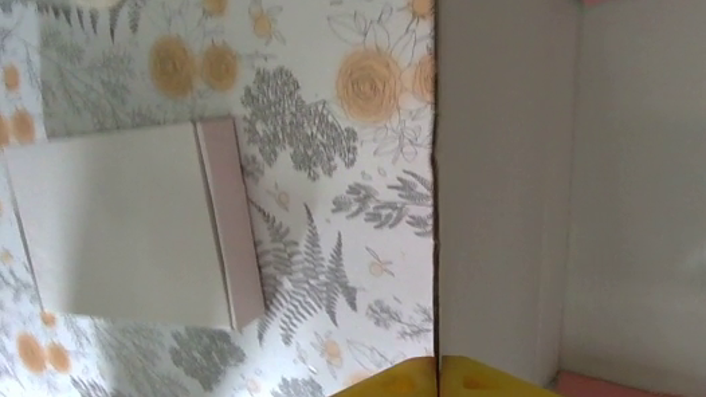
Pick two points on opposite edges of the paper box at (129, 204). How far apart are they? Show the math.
True span ≈ 12.8 cm
Edges: (118, 131), (149, 321)
Span in pixels = sqrt((149 - 118)^2 + (321 - 131)^2) = 193 px
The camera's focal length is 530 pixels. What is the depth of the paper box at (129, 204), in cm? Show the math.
Distance = focal length * true span / span in pixels = 530 * 12.8 / 193 = 35.2 cm
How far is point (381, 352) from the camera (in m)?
0.316
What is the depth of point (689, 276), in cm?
23.9
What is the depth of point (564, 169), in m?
0.237
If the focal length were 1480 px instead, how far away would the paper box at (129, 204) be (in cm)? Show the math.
Distance = focal length * true span / span in pixels = 1480 * 12.8 / 193 = 98.2 cm
